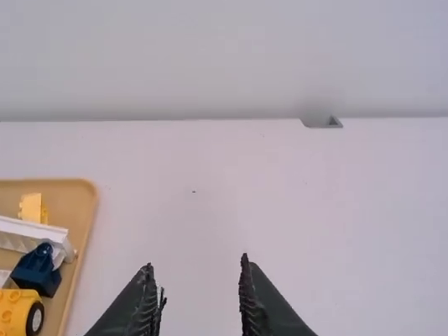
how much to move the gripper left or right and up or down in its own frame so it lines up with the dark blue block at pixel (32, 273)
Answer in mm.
Left by 140 mm and down by 139 mm.
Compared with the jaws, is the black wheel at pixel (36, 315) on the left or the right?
Left.
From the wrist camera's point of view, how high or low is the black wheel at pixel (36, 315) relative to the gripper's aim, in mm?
Down by 160 mm.
